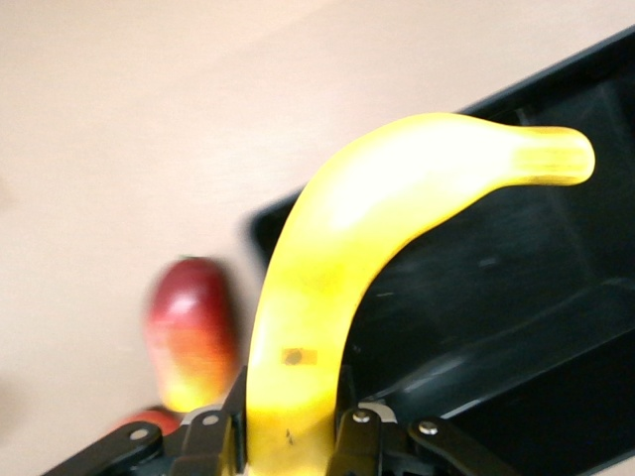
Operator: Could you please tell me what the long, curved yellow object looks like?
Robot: A banana
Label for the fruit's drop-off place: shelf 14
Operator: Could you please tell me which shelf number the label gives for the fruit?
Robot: Shelf 14
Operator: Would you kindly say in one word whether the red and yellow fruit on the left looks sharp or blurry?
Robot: Blurry
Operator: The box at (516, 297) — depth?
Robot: 32.9 cm
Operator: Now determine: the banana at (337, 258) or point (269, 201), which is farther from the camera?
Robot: Point (269, 201)
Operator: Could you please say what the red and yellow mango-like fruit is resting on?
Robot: A pale, beige surface
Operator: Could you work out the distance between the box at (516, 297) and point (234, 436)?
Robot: 28.6 cm
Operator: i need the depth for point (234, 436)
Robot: 12.1 cm
